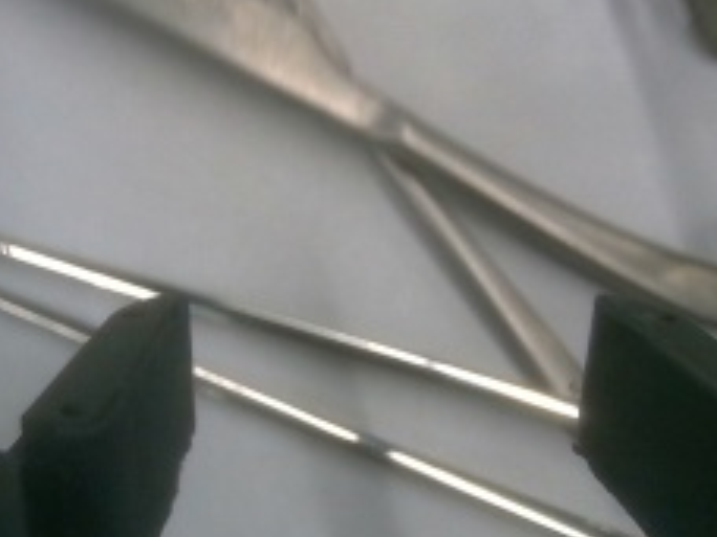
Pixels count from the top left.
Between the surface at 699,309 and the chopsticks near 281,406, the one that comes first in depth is the chopsticks near 281,406.
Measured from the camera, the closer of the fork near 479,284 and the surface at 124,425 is the surface at 124,425.
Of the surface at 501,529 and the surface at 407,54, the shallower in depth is the surface at 501,529.
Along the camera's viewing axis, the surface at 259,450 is 16 cm out.
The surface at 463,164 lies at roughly 17 cm from the camera.
